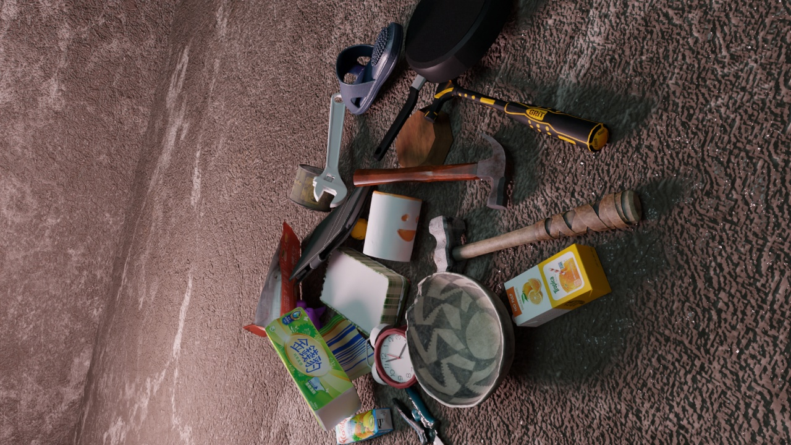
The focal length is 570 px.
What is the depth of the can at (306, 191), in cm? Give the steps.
Edges: (292, 184), (333, 196)
Real size across the line of sight ~ 8.7 cm
Size in pixels = sqrt((333 - 292)**2 + (196 - 184)**2) = 43 px
Distance = focal length * real size / size in pixels = 570 * 8.7 / 43 = 115.3 cm
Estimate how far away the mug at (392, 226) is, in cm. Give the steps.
Edges: (398, 194), (385, 260)
Real size across the line of sight ~ 11.0 cm
Size in pixels = sqrt((398 - 385)**2 + (260 - 194)**2) = 67 px
Distance = focal length * real size / size in pixels = 570 * 11.0 / 67 = 93.6 cm
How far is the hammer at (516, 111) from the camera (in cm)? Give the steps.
Edges: (433, 98), (608, 133)
Real size across the line of sight ~ 24.9 cm
Size in pixels = sqrt((608 - 433)**2 + (133 - 98)**2) = 178 px
Distance = focal length * real size / size in pixels = 570 * 24.9 / 178 = 79.7 cm
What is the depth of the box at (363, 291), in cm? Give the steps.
Edges: (325, 272), (402, 316)
Real size across the line of sight ~ 15.8 cm
Size in pixels = sqrt((402 - 325)**2 + (316 - 272)**2) = 89 px
Distance = focal length * real size / size in pixels = 570 * 15.8 / 89 = 101.2 cm
